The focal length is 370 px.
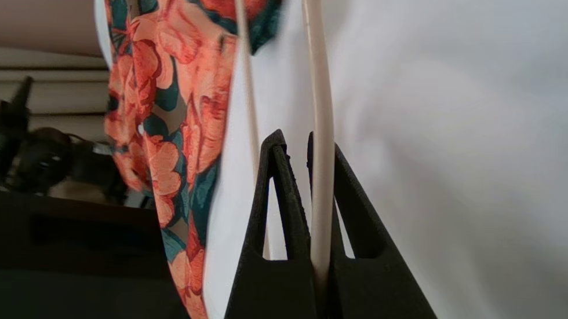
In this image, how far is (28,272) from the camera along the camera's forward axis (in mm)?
365

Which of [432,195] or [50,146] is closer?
[432,195]

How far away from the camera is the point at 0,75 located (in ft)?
4.203

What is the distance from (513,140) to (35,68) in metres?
1.607

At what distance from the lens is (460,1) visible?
0.097m

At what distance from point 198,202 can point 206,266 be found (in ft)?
0.184

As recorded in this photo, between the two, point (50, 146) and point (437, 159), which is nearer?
point (437, 159)

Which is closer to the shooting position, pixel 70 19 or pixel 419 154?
pixel 419 154

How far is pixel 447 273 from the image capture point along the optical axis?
4.30 inches

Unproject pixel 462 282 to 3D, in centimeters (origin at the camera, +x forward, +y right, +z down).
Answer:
(10.5, 4.9, 3.4)

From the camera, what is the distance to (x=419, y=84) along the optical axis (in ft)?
0.363

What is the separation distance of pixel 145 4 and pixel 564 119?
1.251 ft

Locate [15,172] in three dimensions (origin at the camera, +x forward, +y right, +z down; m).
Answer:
(0.671, -0.493, 0.023)

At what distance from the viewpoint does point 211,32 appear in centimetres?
24.6

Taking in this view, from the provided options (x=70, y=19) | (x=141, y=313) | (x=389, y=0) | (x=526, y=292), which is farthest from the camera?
(x=70, y=19)

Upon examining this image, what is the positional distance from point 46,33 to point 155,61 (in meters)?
1.280

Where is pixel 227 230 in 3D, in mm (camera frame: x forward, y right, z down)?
(263, -40, 49)

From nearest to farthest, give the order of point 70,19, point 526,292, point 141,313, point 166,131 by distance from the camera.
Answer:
point 526,292
point 166,131
point 141,313
point 70,19

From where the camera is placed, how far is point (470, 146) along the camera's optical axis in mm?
99

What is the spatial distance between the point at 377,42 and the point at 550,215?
0.070 meters

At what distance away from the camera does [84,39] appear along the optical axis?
1.393 meters

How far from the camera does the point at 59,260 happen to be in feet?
1.291

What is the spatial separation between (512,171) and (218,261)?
0.227 meters
